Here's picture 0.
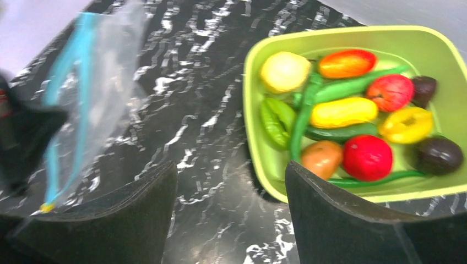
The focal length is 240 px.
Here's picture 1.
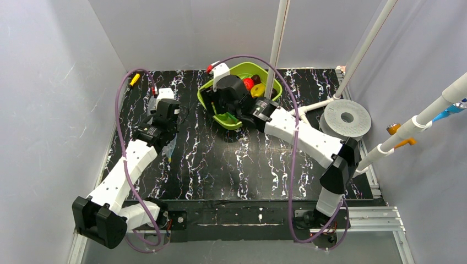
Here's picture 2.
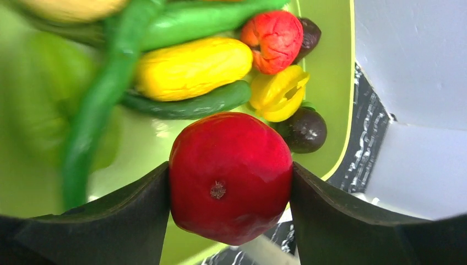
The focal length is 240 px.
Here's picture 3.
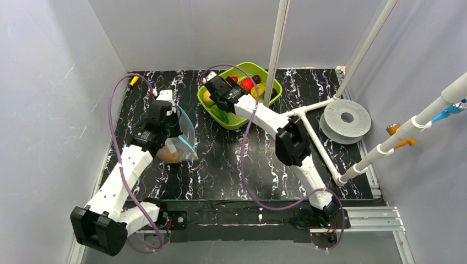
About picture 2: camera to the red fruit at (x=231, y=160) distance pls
around 10.9 centimeters
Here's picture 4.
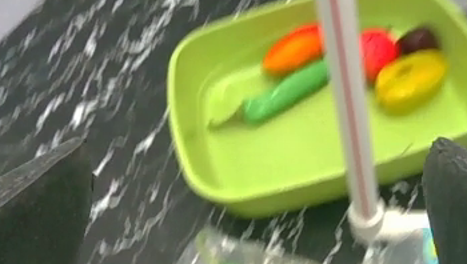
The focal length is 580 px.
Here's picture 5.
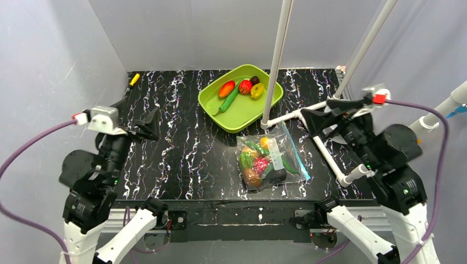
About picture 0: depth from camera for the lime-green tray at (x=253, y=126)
around 36.6 centimeters
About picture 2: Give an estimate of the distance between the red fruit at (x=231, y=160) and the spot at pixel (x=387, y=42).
around 43.5 centimeters
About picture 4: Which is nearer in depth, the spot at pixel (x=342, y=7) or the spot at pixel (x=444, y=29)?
the spot at pixel (x=342, y=7)
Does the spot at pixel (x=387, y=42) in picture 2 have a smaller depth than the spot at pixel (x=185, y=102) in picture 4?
yes
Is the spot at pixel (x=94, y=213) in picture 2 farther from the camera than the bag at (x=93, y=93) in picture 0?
no
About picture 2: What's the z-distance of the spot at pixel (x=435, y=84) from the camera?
around 45.6 centimeters
